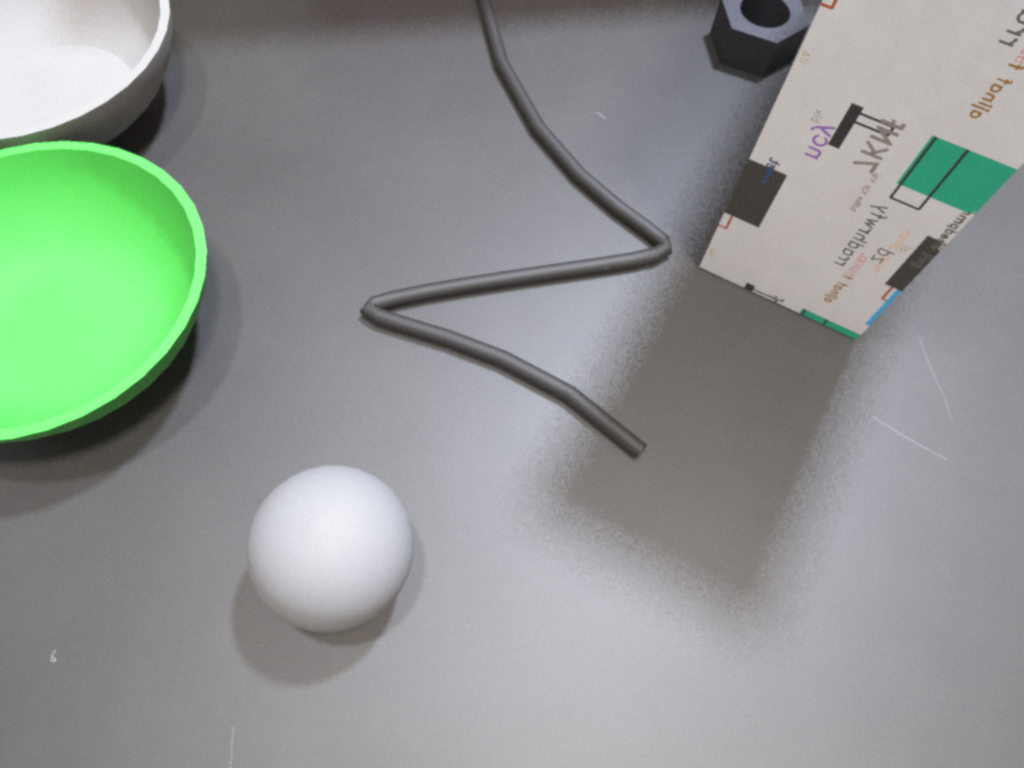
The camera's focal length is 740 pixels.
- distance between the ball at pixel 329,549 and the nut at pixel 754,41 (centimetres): 25.3
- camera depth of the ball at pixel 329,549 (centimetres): 17.4
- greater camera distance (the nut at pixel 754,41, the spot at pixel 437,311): nut at pixel 754,41
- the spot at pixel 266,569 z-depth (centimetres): 17.7
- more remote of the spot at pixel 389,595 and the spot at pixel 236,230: spot at pixel 236,230
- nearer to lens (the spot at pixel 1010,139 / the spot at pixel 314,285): spot at pixel 1010,139
